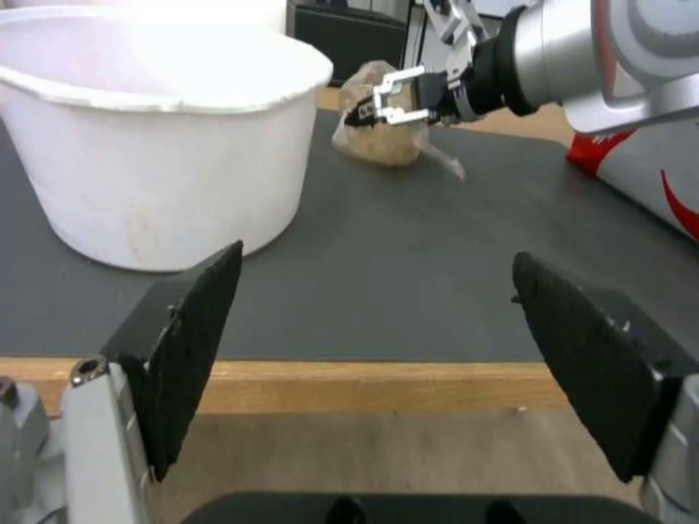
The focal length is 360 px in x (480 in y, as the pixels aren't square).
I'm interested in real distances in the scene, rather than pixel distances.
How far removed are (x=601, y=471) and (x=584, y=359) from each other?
1.34 metres

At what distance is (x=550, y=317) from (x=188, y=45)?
0.37m

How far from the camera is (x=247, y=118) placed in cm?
19.8

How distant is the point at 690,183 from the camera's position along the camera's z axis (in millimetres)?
360

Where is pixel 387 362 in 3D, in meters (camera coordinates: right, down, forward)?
(0.024, 0.046, 0.216)

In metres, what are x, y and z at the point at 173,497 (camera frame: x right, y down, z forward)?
(-0.444, 0.447, 0.883)

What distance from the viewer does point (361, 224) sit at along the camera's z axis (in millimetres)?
316

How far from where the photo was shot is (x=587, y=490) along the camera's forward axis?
1.05 m

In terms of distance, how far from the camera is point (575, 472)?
1.07 m

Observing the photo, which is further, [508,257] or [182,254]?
[508,257]

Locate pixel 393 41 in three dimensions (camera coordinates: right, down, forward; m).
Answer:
(0.082, -0.304, 0.640)

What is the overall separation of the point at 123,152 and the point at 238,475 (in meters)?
0.91

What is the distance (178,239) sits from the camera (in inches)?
8.65

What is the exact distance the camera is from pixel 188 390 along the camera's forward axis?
0.09 meters

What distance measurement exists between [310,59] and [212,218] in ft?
0.49

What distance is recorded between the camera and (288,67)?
325 millimetres

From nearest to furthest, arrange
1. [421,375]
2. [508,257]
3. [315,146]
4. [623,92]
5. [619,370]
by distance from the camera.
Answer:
[619,370] < [421,375] < [623,92] < [508,257] < [315,146]

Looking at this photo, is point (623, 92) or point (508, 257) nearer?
point (623, 92)

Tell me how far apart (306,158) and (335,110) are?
27.8 cm

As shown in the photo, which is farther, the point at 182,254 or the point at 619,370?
the point at 182,254

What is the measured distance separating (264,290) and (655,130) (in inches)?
17.39

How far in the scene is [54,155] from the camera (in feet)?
0.62

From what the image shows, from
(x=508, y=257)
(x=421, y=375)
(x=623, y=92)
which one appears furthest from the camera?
(x=508, y=257)
